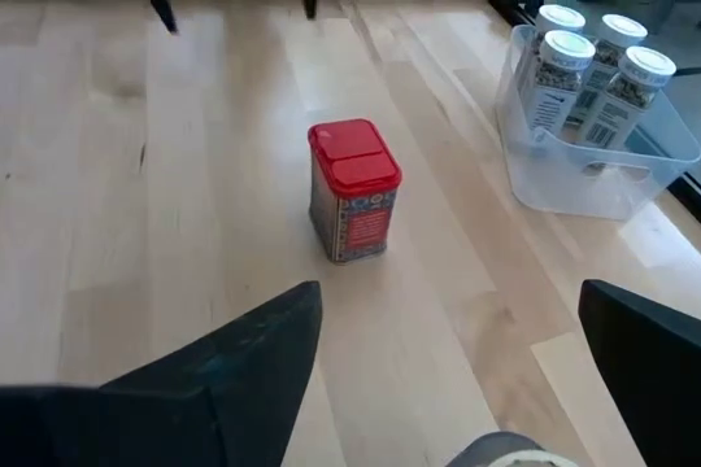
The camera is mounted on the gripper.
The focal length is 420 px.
Which way should the white-lidded jars slide to get closer to the centre of the photo, left or right?
[1] left
[2] right
[1] left
If the white-lidded jars must leave the photo by the nearest side, which way does it travel, right or left?
[1] left
[2] right
[2] right
